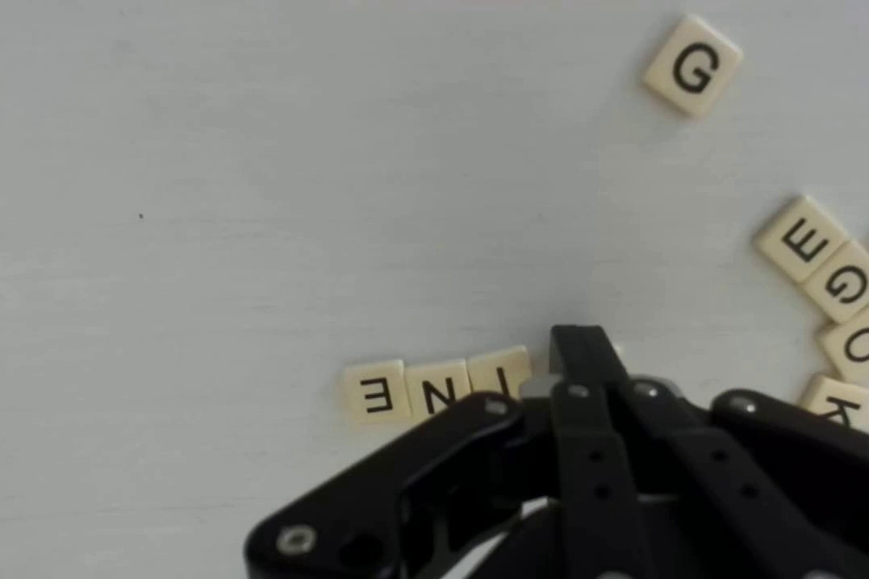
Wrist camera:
What's the minimum gripper opening that fits around the tile at (691, 69)?
(A) 2.9 centimeters
(B) 1.9 centimeters
(C) 4.4 centimeters
B

